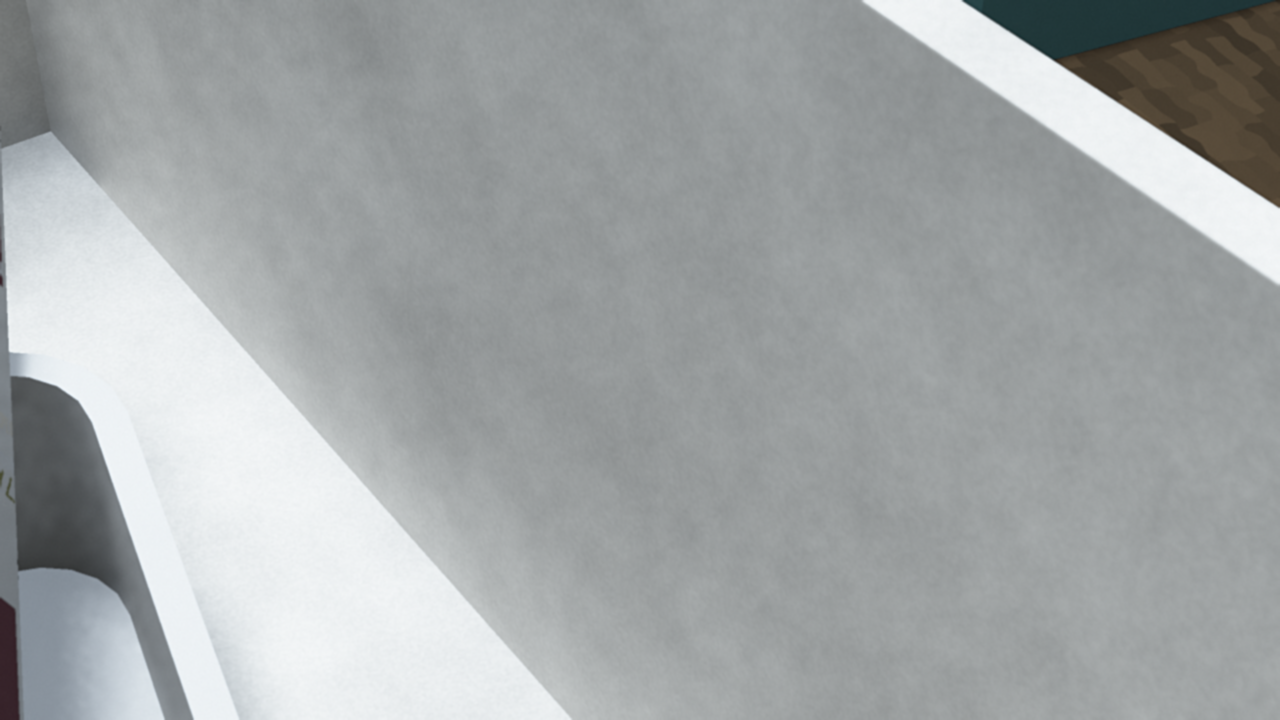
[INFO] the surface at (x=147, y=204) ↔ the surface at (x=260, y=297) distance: 2.0 in
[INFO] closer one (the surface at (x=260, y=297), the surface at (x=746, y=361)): The surface at (x=746, y=361)
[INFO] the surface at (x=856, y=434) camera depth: 9.9 in
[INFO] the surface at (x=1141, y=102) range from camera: 64.1 in
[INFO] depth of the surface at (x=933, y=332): 9.1 in
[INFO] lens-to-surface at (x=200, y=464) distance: 15.9 in
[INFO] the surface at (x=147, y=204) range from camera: 17.5 in
